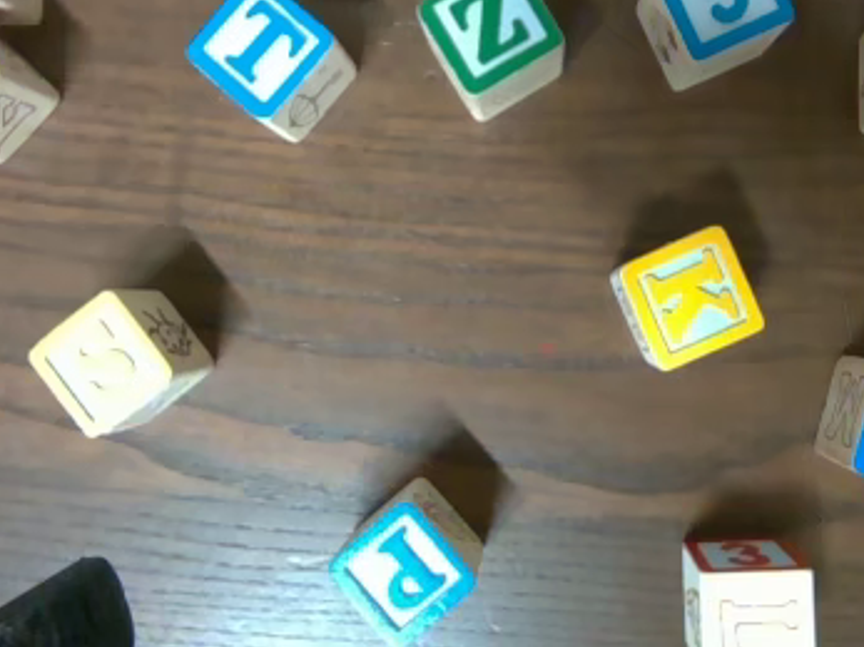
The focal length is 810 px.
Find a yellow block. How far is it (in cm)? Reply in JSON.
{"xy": [685, 297], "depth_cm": 21.2}
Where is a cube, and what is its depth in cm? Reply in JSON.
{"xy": [491, 31], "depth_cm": 21.4}
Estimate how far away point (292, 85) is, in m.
0.215
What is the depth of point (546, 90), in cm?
24.4
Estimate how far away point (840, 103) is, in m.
0.242
